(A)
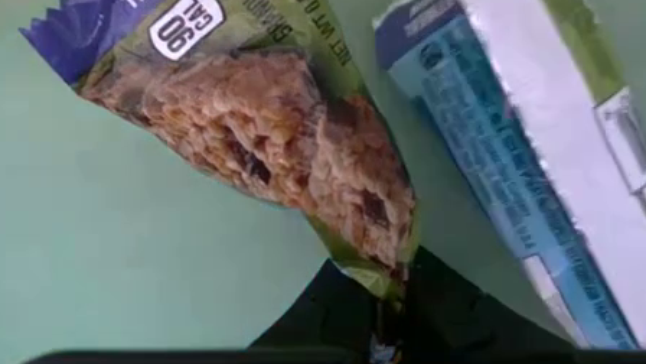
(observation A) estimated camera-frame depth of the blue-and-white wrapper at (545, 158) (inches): 3.3
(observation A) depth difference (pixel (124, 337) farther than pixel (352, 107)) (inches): 2.7
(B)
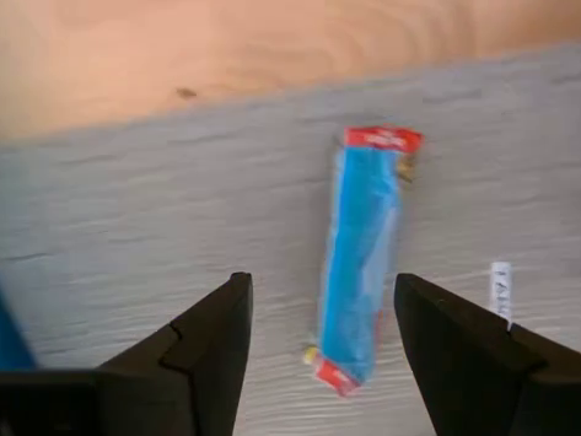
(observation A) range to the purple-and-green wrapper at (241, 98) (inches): 2.9
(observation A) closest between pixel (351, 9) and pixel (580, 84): pixel (580, 84)
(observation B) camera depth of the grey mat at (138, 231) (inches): 7.5
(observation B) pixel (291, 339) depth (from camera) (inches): 8.5
